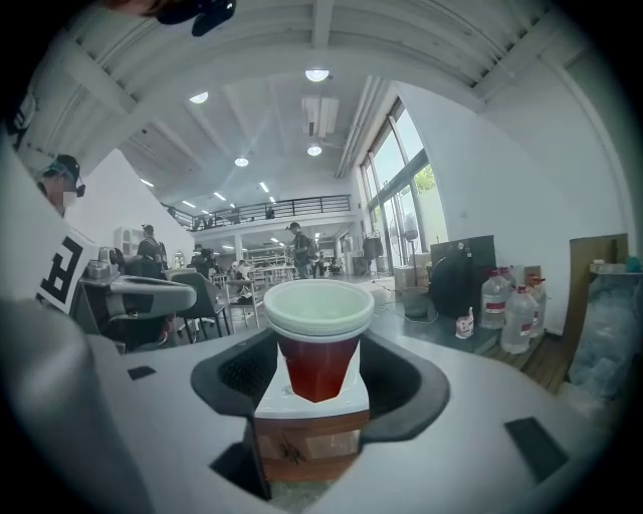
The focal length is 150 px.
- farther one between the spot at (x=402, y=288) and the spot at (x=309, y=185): spot at (x=309, y=185)
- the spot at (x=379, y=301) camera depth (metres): 2.38
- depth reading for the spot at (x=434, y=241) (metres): 2.67
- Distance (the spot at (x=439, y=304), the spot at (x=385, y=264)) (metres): 3.34
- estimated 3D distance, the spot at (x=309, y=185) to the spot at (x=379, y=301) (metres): 5.78
